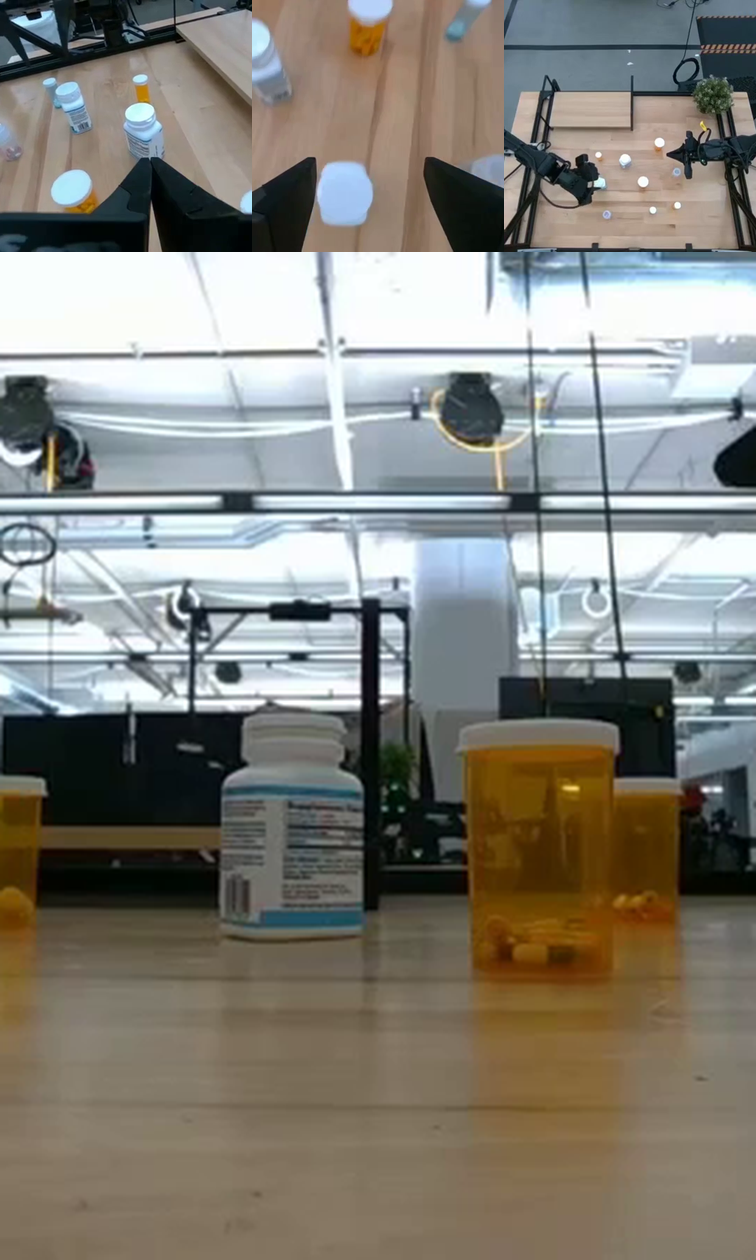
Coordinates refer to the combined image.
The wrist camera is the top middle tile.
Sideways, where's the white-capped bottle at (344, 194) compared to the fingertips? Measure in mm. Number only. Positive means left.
13

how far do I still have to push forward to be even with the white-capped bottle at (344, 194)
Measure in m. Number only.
0.035

